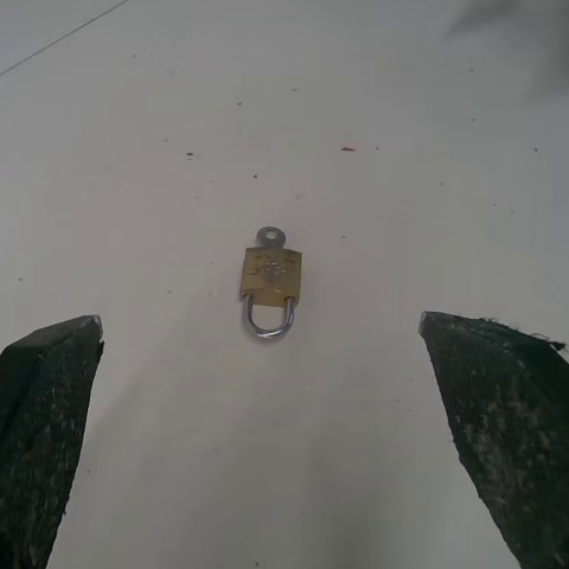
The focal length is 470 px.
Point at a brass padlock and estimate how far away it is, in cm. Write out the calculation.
Location: (272, 275)
Opposite edges: (242, 282), (299, 282)
Apparent size = 299 - 242 = 57 px
Real size ≈ 2.2 cm
Distance from the camera = focal length · real size / apparent size = 470 · 2.2 / 57 = 18.1 cm
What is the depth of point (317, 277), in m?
0.19
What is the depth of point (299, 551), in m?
0.12
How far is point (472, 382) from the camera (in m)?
0.08
